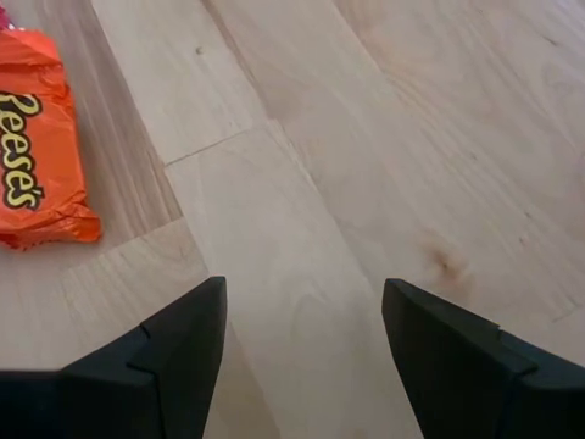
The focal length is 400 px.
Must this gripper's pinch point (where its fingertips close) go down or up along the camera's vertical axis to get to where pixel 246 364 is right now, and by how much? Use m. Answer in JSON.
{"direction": "down", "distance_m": 0.027}

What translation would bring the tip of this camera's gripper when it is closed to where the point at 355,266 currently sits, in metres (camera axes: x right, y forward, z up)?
(0.017, 0.027, 0.003)

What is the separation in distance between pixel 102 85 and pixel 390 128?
11.4 centimetres

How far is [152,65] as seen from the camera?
0.511 feet

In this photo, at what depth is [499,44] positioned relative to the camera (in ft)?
0.540

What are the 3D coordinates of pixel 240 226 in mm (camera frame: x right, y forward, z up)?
(-19, 138, -2)

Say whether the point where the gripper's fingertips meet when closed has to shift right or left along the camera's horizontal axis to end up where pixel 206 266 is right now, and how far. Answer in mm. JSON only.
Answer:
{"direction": "left", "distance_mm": 34}

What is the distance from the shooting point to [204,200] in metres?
0.141

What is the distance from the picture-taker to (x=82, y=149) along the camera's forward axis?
14.4cm

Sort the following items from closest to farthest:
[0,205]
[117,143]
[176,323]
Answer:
1. [176,323]
2. [0,205]
3. [117,143]

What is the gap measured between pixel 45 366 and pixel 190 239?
0.204ft

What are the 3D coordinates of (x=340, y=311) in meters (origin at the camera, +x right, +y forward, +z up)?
(0.016, 0.132, -0.031)

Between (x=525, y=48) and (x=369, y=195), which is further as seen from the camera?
(x=525, y=48)

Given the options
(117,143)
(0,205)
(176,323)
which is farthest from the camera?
(117,143)

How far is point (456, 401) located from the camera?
7.3 centimetres

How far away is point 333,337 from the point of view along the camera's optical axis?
129mm

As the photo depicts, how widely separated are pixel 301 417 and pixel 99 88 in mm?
142

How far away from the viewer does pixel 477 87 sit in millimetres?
158

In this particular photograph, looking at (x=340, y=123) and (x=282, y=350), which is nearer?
(x=282, y=350)

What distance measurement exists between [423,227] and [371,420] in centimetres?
6.6

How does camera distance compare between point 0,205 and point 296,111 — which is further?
point 296,111

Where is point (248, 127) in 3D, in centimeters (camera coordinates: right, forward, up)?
(-1.7, 15.0, 3.5)

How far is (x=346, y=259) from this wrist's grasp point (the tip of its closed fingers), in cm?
3.1

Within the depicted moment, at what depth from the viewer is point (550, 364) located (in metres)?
0.063

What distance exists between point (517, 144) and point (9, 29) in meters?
0.185

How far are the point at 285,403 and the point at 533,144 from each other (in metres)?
0.130

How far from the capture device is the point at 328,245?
0.452ft
